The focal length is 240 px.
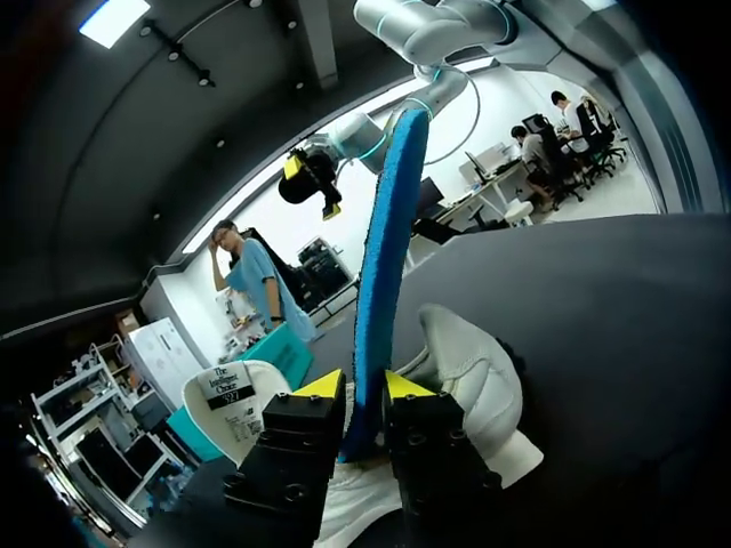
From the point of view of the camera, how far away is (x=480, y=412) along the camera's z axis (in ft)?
0.296

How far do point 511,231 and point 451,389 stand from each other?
561 millimetres

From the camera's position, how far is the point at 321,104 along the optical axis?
2.582 meters

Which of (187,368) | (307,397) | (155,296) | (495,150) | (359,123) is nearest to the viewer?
(307,397)

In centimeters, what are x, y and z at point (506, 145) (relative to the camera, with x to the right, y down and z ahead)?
(229.5, -215.8, 294.3)

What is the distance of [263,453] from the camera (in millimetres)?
59

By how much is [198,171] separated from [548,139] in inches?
186.02

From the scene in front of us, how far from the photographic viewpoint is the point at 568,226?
307 millimetres

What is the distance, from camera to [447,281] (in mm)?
539

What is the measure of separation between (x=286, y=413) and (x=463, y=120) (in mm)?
4141

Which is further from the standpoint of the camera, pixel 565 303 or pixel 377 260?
pixel 565 303

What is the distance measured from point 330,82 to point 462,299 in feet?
10.962

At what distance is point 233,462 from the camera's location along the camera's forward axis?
0.313m

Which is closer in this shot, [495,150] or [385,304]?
[385,304]

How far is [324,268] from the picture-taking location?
2.779m

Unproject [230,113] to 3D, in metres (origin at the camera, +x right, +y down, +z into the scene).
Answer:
(-1.661, -2.067, 2.128)

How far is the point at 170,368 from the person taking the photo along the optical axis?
2113 mm

